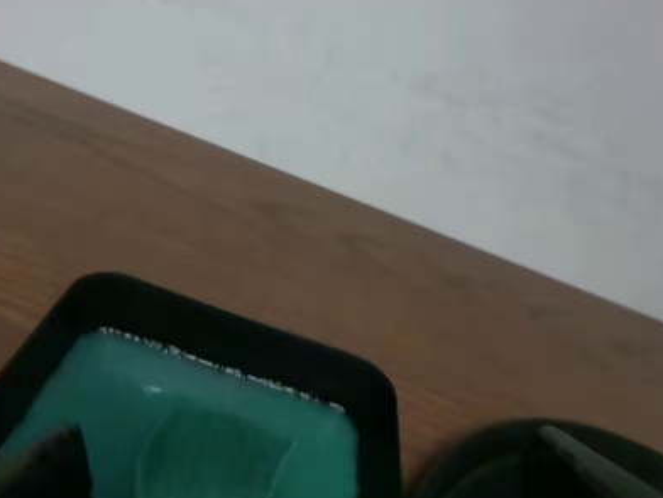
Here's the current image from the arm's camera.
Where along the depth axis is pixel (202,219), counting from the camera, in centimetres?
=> 46.8 centimetres
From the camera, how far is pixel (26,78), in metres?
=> 0.557 metres
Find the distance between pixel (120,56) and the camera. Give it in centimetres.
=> 56.6 centimetres
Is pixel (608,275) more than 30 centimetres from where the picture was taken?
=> yes
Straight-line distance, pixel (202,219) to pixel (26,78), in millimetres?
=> 271 millimetres
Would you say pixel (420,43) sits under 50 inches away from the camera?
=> yes
